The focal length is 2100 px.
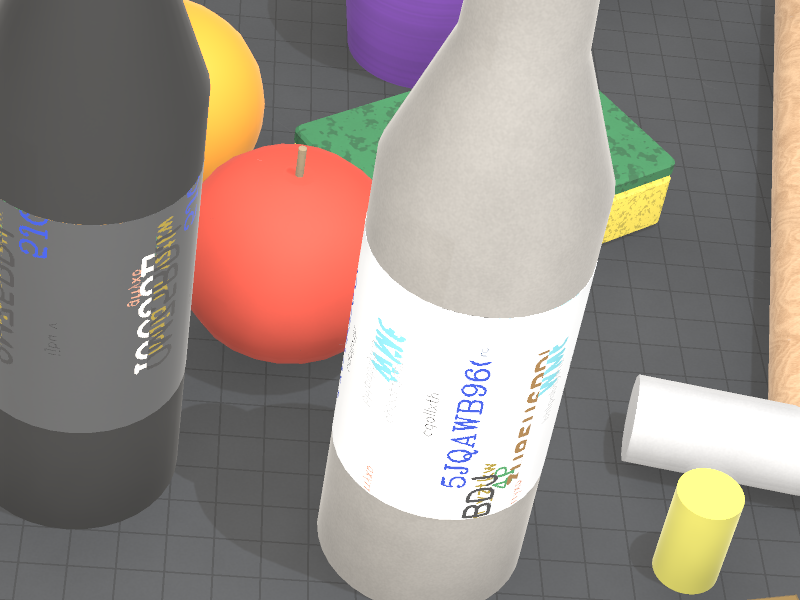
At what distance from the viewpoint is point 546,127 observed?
48.8 cm

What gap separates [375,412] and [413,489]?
25 millimetres

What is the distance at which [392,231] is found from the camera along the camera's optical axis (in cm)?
51.2

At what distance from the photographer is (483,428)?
541 mm

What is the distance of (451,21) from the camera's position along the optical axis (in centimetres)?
74.5

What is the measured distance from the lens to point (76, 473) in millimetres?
580

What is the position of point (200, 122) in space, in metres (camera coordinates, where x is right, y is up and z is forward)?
(-0.050, 0.044, 0.523)

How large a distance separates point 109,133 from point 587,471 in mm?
208

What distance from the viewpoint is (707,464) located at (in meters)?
0.630

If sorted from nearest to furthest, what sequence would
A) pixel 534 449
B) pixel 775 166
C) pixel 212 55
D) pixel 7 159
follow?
pixel 7 159 < pixel 534 449 < pixel 212 55 < pixel 775 166

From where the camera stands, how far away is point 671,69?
801 mm

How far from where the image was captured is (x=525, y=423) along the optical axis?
1.794 ft

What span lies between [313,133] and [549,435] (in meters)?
0.173

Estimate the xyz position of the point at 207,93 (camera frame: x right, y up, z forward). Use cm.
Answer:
(-4.8, 5.2, 52.5)

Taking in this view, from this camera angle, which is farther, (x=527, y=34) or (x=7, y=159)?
(x=7, y=159)

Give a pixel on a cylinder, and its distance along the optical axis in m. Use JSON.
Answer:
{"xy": [698, 530], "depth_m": 0.591}

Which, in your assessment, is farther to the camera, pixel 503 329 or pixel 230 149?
pixel 230 149

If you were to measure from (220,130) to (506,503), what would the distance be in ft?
0.559
